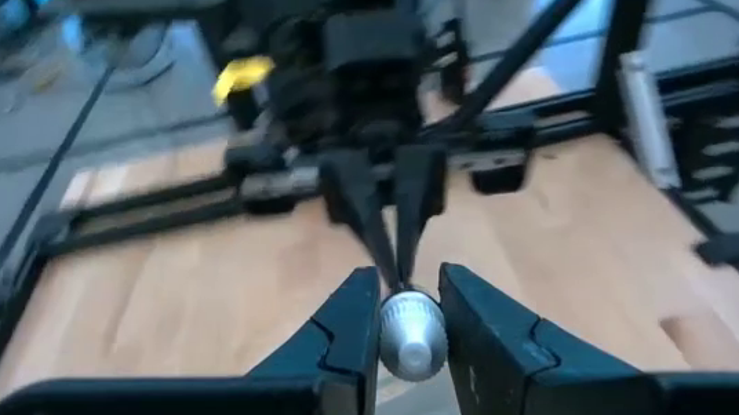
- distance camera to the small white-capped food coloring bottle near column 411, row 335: 0.087 m
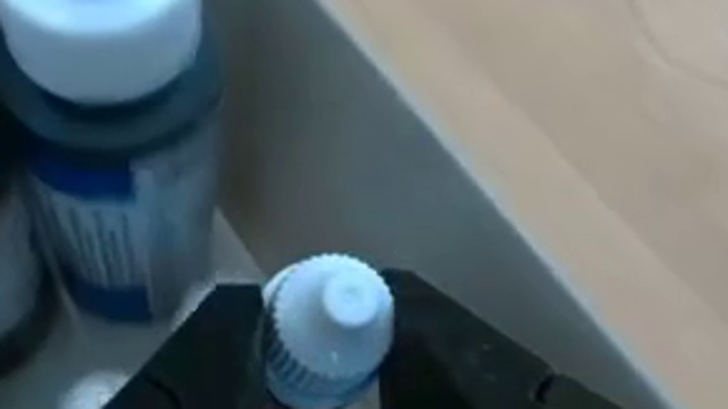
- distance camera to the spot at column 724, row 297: 0.210 m
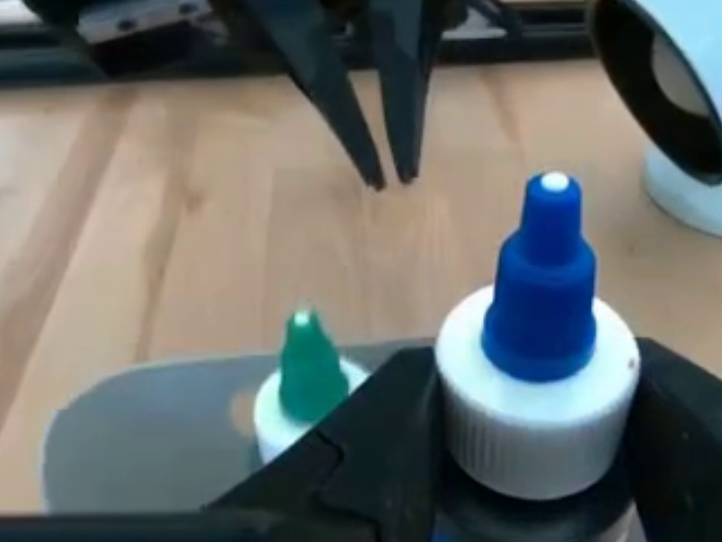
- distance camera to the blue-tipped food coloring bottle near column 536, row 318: 0.083 m
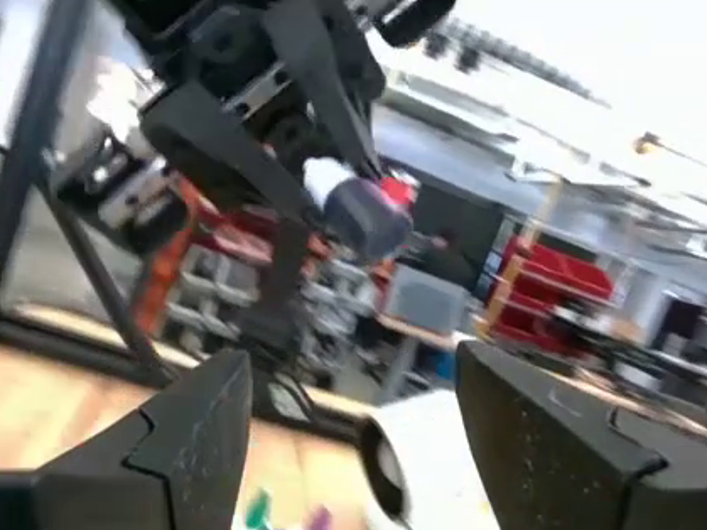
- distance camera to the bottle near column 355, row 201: 0.161 m
